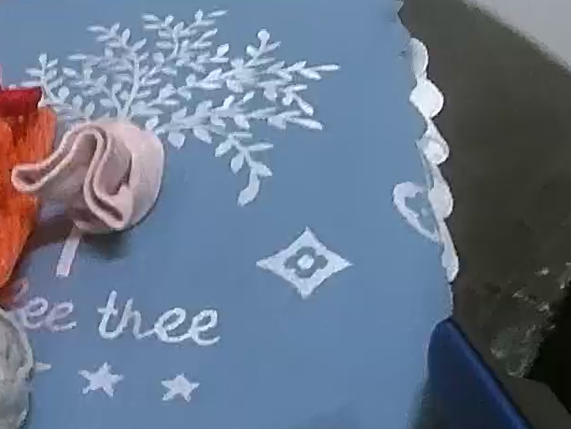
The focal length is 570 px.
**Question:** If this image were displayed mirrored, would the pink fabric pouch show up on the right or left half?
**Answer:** right

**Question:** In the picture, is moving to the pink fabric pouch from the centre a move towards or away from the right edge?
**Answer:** away from

